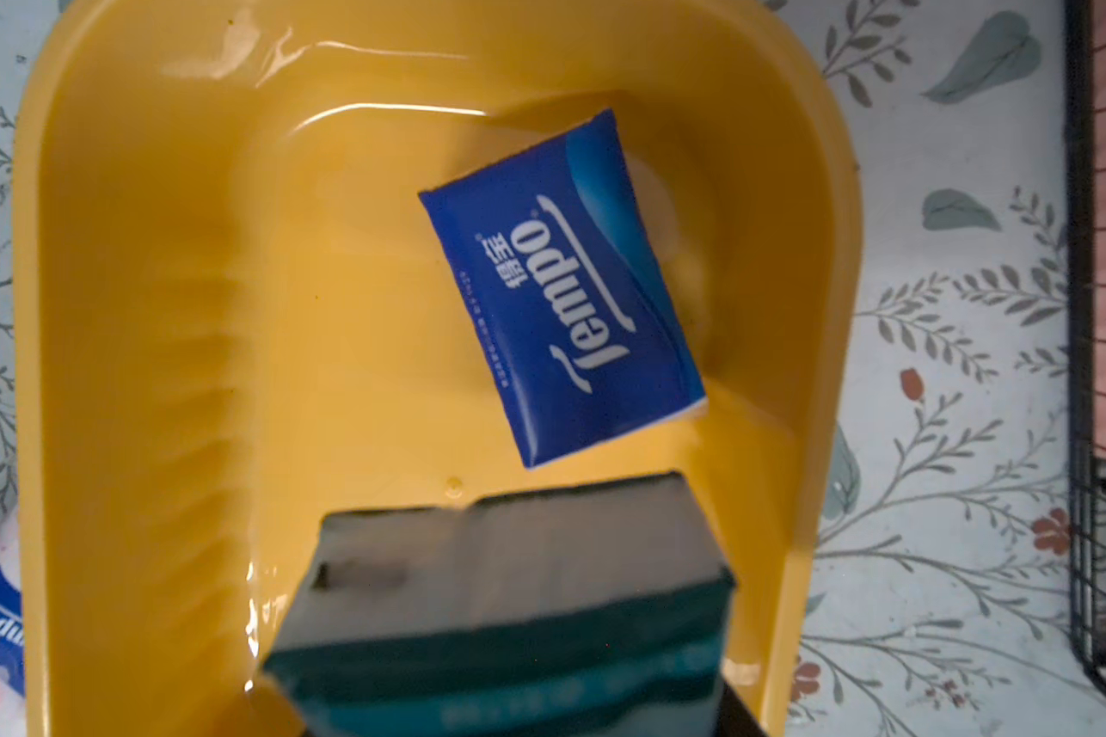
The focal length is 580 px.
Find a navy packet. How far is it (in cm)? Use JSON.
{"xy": [539, 230], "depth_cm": 14.3}
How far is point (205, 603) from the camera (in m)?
0.175
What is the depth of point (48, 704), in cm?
12.9
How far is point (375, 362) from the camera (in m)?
0.176
